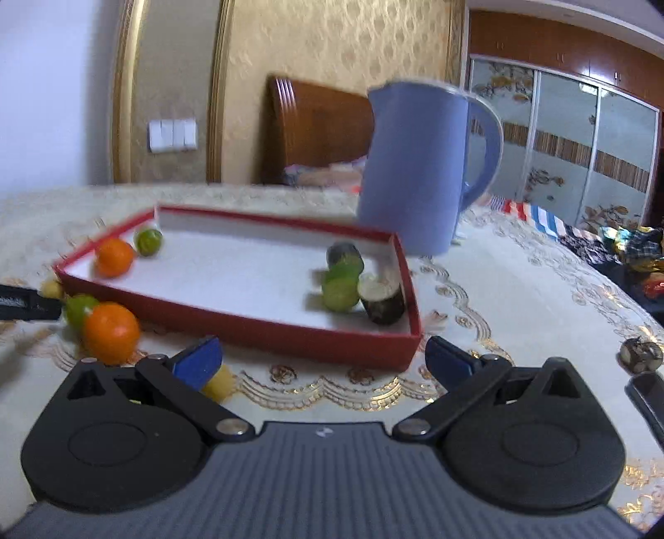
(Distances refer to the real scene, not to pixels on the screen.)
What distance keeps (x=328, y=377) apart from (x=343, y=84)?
1.62m

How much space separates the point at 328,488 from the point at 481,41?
3.92m

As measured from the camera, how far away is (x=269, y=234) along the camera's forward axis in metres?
0.37

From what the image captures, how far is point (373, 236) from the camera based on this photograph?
35.9 centimetres

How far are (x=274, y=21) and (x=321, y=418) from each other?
140.1 cm

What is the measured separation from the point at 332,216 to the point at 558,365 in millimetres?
457

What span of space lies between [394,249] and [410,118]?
0.17 metres

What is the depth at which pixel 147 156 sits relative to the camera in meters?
0.84

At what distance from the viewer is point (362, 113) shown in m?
1.52

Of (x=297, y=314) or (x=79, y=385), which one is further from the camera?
(x=297, y=314)

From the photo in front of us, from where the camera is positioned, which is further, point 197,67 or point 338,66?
point 338,66

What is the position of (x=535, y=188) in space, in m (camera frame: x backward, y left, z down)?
(-2.703, -2.284, -0.809)

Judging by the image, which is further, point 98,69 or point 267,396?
point 98,69

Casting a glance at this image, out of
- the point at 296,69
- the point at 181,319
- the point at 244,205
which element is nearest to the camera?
the point at 181,319

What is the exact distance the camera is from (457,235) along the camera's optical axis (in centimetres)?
47.9

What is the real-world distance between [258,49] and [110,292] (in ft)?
3.95

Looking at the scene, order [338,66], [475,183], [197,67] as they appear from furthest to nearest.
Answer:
[338,66] → [197,67] → [475,183]

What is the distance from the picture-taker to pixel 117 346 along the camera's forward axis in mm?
165

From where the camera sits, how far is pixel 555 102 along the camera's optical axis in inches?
86.91

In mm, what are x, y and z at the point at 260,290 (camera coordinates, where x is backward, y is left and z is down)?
(-281, 59, 25)

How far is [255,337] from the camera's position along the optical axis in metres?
0.20

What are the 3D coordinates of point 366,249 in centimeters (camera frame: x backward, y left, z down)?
(-36.4, -5.0, -1.7)

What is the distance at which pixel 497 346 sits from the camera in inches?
9.36
